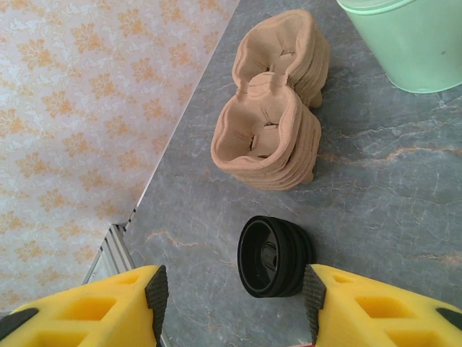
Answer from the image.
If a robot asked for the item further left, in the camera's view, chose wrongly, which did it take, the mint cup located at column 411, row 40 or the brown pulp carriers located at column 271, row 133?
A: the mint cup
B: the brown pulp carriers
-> A
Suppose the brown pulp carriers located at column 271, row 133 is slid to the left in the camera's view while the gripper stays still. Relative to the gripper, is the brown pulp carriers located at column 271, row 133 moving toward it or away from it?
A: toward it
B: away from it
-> A
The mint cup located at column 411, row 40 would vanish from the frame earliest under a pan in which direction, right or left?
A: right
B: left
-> B
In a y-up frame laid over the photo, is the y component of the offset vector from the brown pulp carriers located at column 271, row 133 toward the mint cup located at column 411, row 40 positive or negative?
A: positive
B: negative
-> A
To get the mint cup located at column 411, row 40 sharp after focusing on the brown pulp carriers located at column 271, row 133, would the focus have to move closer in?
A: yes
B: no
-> A
